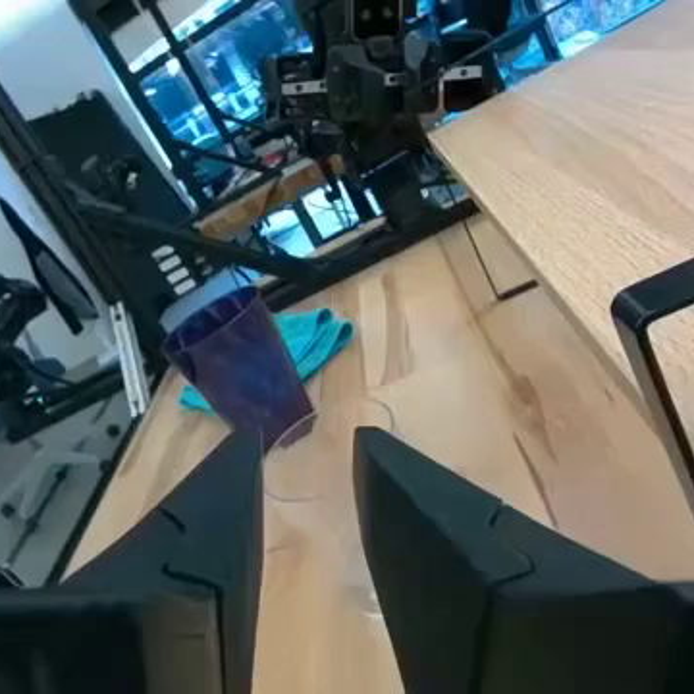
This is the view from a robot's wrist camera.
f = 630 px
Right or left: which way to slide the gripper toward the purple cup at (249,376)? Left
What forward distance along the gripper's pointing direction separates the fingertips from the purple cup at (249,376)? 33.2 cm
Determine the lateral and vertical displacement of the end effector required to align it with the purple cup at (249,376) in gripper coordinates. 2.2 cm to the left, then 12.9 cm down
